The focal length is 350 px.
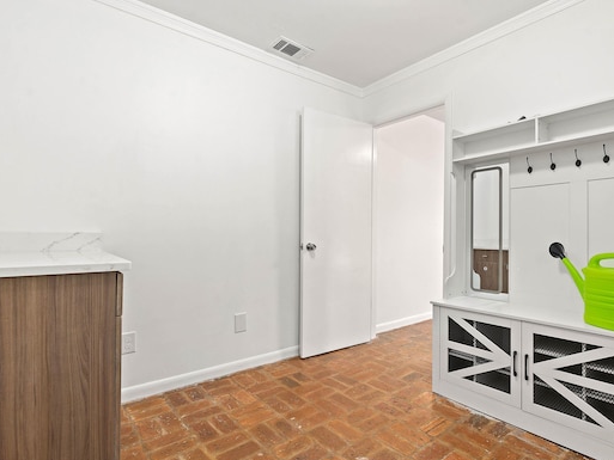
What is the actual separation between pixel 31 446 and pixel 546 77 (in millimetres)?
3089

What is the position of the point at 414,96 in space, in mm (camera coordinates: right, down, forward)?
(899, -1116, 2955)

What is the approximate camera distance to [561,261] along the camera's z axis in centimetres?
202

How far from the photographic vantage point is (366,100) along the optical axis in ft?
11.3

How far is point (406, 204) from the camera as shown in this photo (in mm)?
4020

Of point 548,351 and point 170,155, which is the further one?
point 170,155

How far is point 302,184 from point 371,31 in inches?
46.8

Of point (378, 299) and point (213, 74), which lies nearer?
point (213, 74)

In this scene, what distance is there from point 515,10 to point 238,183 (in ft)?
6.97

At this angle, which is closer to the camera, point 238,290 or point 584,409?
point 584,409

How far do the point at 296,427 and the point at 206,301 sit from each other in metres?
1.05

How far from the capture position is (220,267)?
2.57 m

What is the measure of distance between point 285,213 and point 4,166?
175 cm

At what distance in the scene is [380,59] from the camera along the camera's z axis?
9.34 ft

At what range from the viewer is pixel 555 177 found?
2.07 metres

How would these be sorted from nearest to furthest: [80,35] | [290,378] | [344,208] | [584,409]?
[584,409]
[80,35]
[290,378]
[344,208]

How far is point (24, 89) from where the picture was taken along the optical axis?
6.26 ft

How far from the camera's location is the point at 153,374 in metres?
2.28

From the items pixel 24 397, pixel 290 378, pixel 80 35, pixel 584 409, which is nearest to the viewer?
pixel 24 397

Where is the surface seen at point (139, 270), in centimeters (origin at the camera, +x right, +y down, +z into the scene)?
(-104, 25, 223)

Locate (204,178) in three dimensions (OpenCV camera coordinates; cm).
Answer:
(-72, -36, 250)

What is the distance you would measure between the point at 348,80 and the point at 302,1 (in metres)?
1.17

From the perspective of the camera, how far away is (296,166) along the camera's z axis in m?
2.98
